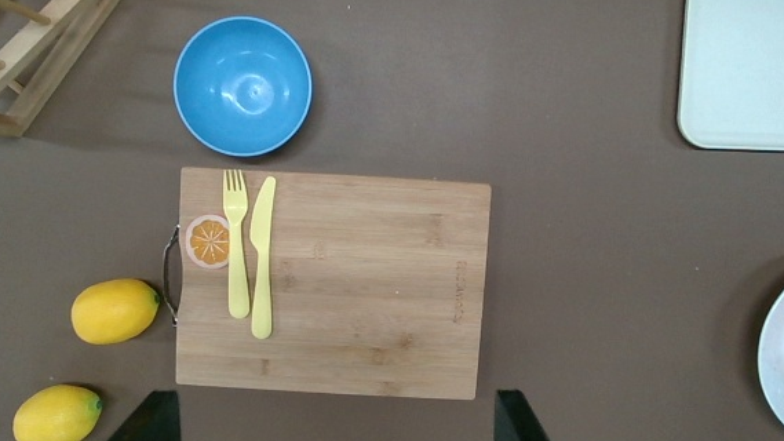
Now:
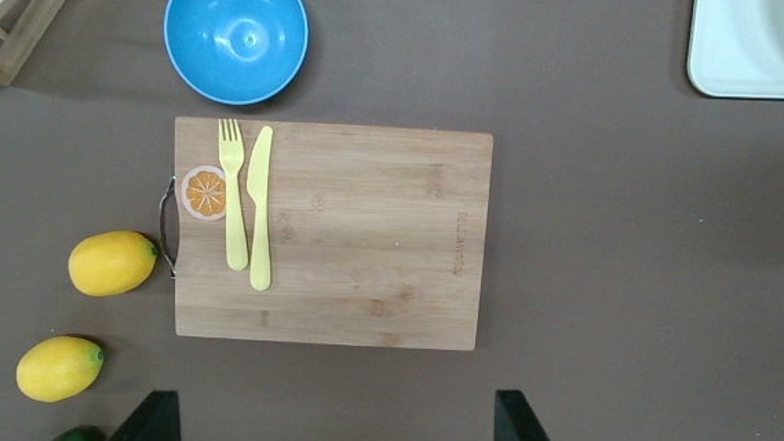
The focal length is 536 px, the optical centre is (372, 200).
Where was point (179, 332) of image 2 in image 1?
[179, 381]
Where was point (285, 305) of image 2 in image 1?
[286, 353]
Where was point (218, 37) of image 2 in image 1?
[225, 92]
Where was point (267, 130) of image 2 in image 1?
[271, 180]
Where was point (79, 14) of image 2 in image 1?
[91, 69]
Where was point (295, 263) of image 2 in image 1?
[296, 311]
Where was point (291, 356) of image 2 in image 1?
[291, 405]
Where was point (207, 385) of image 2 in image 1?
[205, 435]
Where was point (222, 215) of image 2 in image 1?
[225, 263]
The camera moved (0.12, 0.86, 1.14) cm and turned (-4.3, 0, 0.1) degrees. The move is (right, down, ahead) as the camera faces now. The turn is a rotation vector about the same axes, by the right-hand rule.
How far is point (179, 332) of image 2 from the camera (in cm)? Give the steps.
Same point in image 1: (179, 381)
Lens distortion: small
With the camera's turn undone = (179, 381) rotated by (4.3, 0, -0.1) degrees = (184, 338)
Parallax in y = 338 - 332 = 6 px, too small to triangulate
Depth: about 58.0 cm
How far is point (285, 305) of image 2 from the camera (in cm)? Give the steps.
Same point in image 1: (286, 353)
Lens distortion: small
With the camera's turn undone = (286, 353) rotated by (4.3, 0, -0.1) degrees = (288, 310)
Parallax in y = 310 - 305 = 5 px, too small to triangulate
Depth: about 57.8 cm
